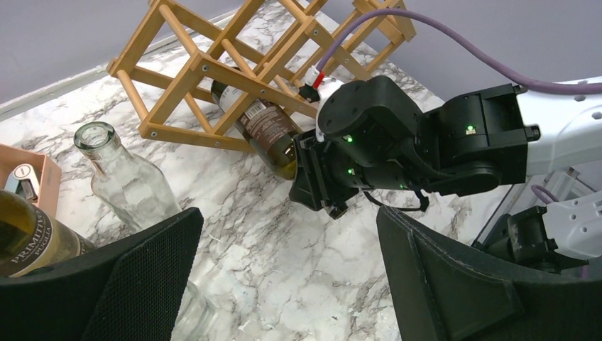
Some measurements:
what is distance of the dark green wine bottle located at [259, 128] to the camera
[centimeters] Round it. 43
Any idea how far point [86, 16] is from point [520, 252], in centimeters? Round it. 80
how far between point [388, 290] and the dark green wine bottle located at [259, 128]
[centimeters] Round it. 31
What depth would a depth sensor at the camera report for the rack located at [260, 90], in centimeters? Round it. 40
